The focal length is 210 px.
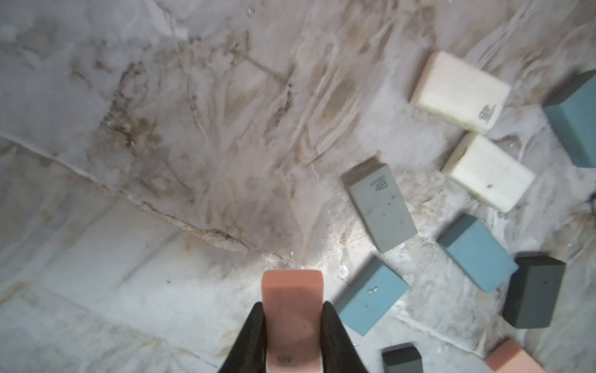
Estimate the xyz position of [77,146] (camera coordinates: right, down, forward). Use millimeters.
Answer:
(-120, -24, 116)

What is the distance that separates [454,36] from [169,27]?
14.6 cm

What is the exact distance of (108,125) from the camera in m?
0.114

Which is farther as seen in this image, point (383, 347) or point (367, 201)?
point (383, 347)

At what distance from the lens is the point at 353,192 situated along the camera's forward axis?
0.117 m

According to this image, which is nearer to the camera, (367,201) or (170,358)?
(367,201)

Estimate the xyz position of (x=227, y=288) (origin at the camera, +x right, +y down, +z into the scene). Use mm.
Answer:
(-44, 58, 137)

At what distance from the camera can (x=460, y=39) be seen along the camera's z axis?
110 millimetres

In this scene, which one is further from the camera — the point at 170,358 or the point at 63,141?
the point at 170,358

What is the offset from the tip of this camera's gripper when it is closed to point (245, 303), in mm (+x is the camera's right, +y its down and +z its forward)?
(-33, 18, 45)

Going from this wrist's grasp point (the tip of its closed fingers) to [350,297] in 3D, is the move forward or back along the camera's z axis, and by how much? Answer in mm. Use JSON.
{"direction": "forward", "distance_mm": 38}

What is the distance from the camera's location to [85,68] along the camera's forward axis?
108mm

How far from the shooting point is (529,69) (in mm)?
114

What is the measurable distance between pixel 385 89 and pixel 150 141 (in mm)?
132

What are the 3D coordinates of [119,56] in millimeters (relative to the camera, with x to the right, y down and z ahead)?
(-89, -66, 107)

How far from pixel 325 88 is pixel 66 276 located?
0.633 feet

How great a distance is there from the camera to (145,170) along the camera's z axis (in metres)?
0.120

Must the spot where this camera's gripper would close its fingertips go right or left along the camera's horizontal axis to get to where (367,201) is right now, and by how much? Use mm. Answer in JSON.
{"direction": "right", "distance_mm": 41}

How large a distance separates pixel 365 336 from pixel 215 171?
0.478ft

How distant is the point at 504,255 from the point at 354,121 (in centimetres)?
11.9

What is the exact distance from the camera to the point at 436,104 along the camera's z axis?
0.108 metres

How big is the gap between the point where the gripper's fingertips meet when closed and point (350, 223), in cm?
5.9

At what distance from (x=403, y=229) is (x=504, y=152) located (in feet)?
0.214

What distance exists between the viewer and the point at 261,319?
8.2cm

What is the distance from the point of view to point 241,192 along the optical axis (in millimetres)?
124
